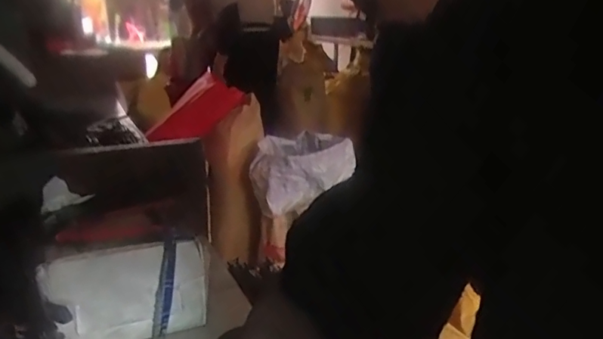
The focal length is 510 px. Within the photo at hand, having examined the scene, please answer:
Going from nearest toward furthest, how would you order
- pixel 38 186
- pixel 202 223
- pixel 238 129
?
pixel 38 186, pixel 202 223, pixel 238 129

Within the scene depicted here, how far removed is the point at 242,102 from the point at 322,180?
0.358 meters

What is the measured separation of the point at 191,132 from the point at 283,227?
43.5 centimetres

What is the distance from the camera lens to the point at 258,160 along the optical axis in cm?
163.5

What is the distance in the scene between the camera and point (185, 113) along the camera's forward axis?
1524 mm

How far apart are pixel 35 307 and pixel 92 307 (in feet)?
0.153

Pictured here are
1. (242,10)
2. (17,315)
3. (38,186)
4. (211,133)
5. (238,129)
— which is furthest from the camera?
(242,10)

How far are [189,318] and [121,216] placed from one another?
0.448 feet

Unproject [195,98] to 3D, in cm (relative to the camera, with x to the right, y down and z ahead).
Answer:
(-31.9, -21.2, 154.4)

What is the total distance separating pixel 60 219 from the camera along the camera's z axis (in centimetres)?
46.6

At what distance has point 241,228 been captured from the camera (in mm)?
1927

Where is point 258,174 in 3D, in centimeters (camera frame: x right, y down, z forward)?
(-13.8, 1.6, 162.9)

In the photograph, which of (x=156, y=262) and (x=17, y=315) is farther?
(x=156, y=262)

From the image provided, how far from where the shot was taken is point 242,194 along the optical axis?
1.869 metres

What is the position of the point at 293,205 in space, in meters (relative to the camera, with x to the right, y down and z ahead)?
(-0.025, 0.115, 1.640)

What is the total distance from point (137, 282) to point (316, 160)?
1.205 metres

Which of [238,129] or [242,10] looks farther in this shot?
[242,10]

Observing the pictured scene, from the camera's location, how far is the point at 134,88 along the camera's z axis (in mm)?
2536

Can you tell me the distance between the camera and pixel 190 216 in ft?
1.884

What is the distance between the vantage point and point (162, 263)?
0.407m

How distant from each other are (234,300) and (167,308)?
74.1 cm

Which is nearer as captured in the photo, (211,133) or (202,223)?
(202,223)

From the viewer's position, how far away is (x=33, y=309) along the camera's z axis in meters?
0.344
